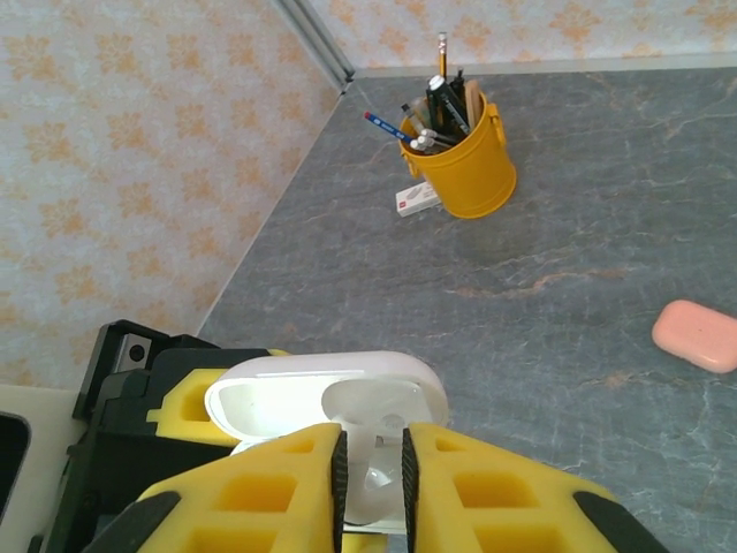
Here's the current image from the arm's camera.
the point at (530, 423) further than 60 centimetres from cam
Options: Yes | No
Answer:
No
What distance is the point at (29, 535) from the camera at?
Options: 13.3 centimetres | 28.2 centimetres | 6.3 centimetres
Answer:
13.3 centimetres
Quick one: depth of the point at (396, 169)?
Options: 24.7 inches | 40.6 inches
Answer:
24.7 inches
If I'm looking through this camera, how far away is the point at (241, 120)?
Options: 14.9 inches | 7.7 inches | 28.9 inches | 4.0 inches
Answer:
28.9 inches
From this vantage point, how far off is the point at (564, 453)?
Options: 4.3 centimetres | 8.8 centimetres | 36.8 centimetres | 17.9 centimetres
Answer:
36.8 centimetres
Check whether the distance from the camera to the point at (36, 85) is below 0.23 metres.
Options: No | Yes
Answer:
No
